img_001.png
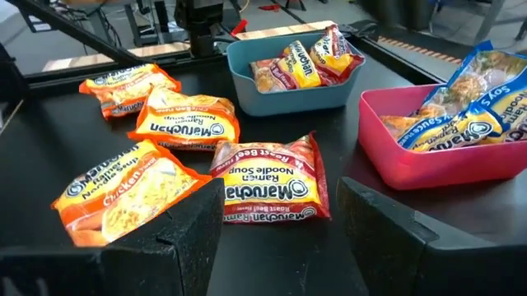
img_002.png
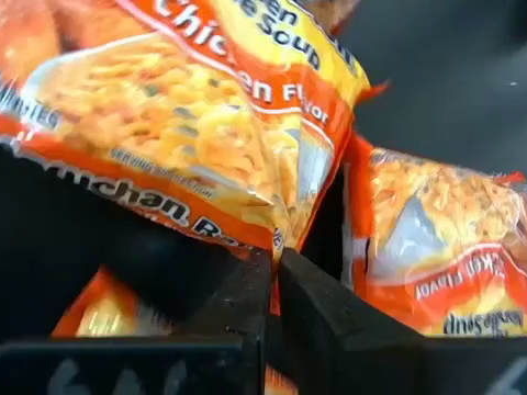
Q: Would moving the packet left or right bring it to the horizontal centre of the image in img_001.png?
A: right
